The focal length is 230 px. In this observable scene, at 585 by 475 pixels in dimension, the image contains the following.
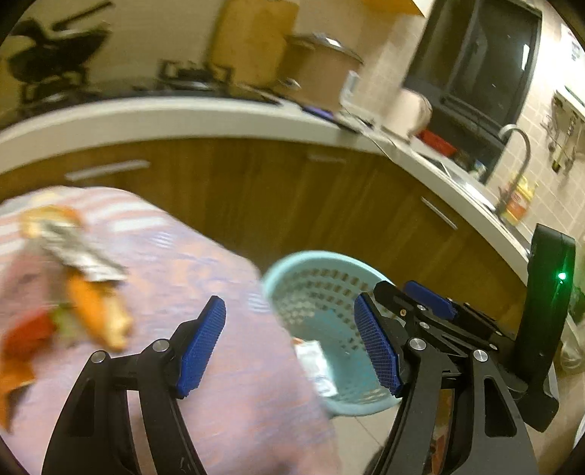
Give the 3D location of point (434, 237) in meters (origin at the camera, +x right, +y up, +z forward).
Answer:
(0.441, 0.000, 0.629)

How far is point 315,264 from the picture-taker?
15.45 inches

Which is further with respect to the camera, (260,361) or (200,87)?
(200,87)

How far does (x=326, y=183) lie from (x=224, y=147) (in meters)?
0.347

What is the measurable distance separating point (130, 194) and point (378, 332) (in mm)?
328

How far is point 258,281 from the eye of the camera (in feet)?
0.830

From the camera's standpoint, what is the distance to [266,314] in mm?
218

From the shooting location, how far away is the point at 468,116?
0.845m

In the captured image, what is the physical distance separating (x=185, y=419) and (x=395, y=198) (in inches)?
30.49

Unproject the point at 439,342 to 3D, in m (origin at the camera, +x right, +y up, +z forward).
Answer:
(0.079, -0.056, 0.098)

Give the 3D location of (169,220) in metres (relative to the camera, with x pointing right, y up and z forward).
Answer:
(-0.151, 0.022, 0.259)

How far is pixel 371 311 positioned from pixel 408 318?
6.7 centimetres

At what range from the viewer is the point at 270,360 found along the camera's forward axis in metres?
0.183

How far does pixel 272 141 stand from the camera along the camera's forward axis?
17.68 inches

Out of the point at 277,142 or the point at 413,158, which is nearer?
the point at 277,142

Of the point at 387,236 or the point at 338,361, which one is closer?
the point at 338,361

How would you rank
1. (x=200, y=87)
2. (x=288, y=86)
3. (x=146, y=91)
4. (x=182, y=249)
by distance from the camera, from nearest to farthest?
(x=182, y=249) → (x=146, y=91) → (x=200, y=87) → (x=288, y=86)

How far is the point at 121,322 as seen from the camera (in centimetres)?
13.1

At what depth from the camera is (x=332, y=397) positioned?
1.273 feet

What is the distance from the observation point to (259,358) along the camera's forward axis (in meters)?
0.179

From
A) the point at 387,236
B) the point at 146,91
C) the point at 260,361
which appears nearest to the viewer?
the point at 260,361

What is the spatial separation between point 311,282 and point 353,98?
108.1cm

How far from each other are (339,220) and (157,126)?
70.1cm
